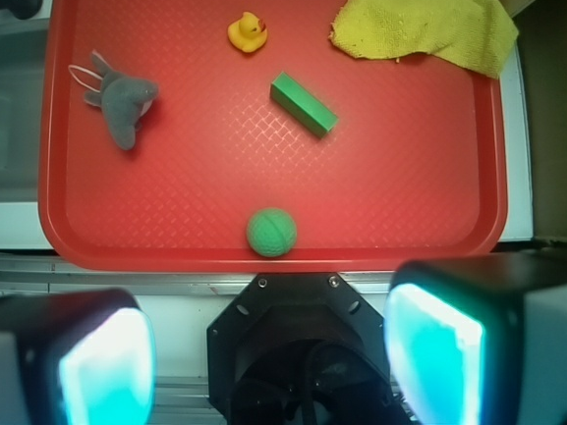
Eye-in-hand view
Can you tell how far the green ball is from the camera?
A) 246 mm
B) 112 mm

A

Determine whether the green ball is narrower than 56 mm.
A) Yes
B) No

A

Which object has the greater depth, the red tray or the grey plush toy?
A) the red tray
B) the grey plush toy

A

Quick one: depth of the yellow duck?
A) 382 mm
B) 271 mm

B

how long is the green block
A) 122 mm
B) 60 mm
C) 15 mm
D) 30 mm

B

